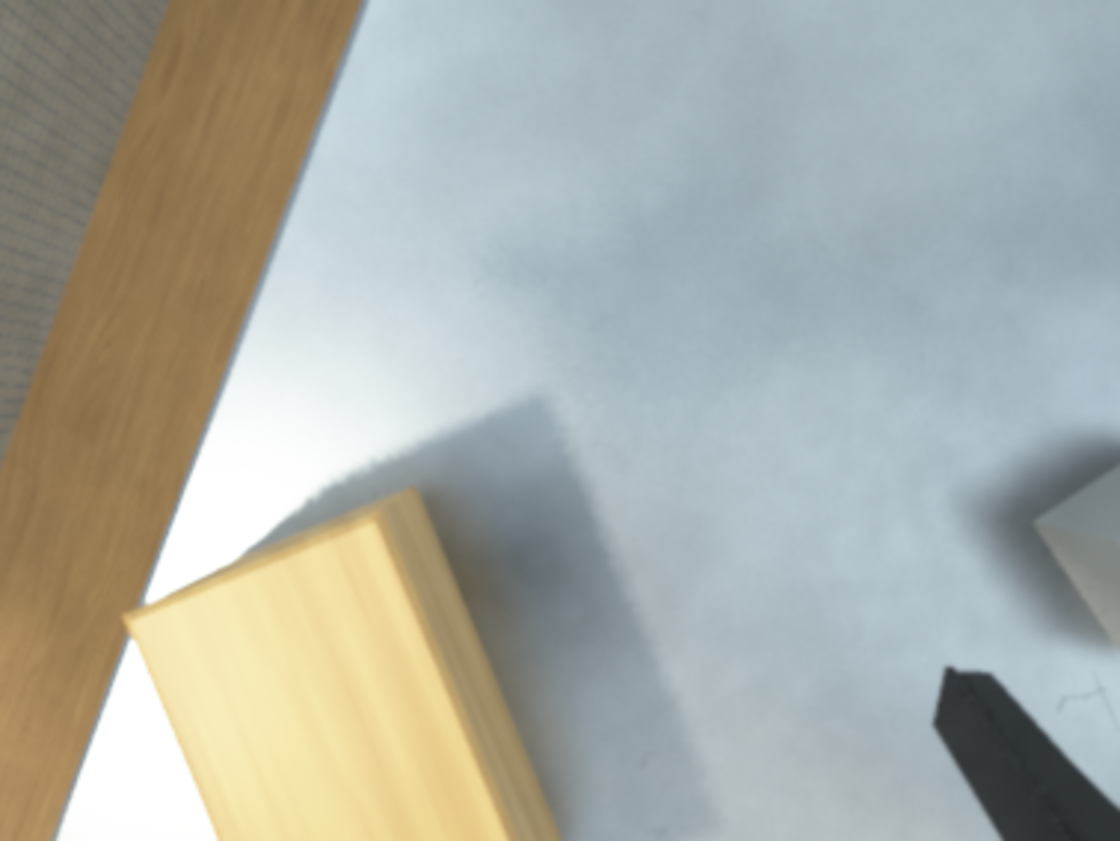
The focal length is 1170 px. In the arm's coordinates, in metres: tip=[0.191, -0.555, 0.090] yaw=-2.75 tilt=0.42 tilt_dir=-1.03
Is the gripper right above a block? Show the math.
Block: pixel (371, 803)
Where the gripper would land: (438, 524)
Offset right in the image ~ -0.006 m
Offset up in the image ~ -0.038 m
Image right, in the arm's axes = (cos(yaw), sin(yaw)) = (cos(-2.75), sin(-2.75)) = (-0.924, -0.382)
Image up, in the arm's axes = (-sin(yaw), cos(yaw)) = (0.382, -0.924)
Move = offset right * image right + offset up * image up = -0.006 * (-0.924, -0.382) + (-0.038) * (0.382, -0.924) = (-0.009, 0.037) m
Target = tip + move = (0.191, -0.555) + (-0.009, 0.037) = (0.182, -0.518) m
Length of the move = sqrt((-0.009)**2 + 0.037**2) = 0.038 m
Lined up (within 0.02 m)? 0.038 >= 0.02, so no
